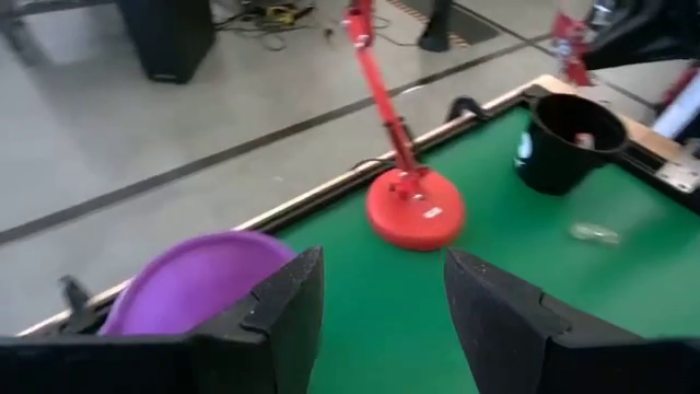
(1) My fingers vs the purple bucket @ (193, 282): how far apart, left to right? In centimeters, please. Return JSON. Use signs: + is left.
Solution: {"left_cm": 17.2}
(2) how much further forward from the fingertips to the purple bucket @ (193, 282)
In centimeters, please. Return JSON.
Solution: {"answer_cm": 20.8}
